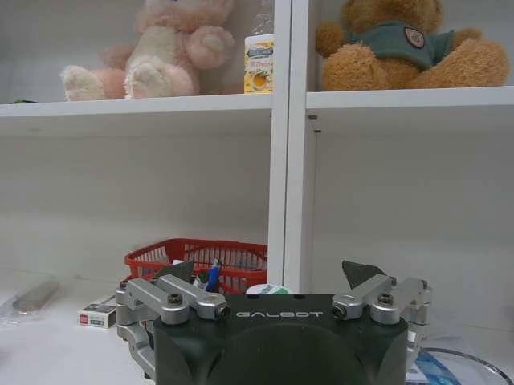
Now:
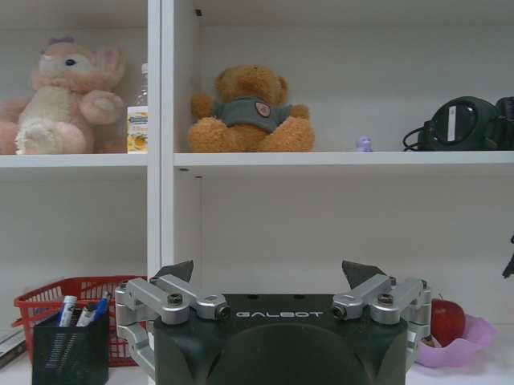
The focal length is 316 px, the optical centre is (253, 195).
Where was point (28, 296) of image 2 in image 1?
[137, 254]
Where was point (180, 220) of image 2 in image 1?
[306, 181]
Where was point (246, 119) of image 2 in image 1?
[392, 51]
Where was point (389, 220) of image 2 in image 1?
out of view
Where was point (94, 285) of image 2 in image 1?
[196, 248]
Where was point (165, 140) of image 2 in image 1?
[295, 75]
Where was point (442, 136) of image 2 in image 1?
out of view
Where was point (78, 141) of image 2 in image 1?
[186, 86]
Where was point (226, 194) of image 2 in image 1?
[347, 154]
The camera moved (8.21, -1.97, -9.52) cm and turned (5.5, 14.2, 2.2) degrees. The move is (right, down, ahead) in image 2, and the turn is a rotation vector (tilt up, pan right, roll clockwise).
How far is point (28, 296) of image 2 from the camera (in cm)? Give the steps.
Match in image 1: (137, 254)
Lens distortion: small
Without the rotation = (137, 254) rotated by (-5.5, -14.2, -2.2) degrees = (36, 304)
Parallax in x = 36 − 28 = 8 px, too small to triangulate
Depth by eye ≈ 54.8 cm
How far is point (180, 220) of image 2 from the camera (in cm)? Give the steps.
Match in image 1: (306, 181)
Lens distortion: small
Without the rotation = (306, 181) rotated by (-5.5, -14.2, -2.2) degrees = (227, 211)
Parallax in x = 227 − 180 = 47 px
Pixels from centre = 227 − 253 = -26 px
Depth = (focal length × move right − pixels from centre × move ahead) / parallax = (316 × 8.21 − (-26) × (-9.52)) / 47 = (2594.36 − 247.52) / 47 = 2346.84 / 47 = 49.9 cm
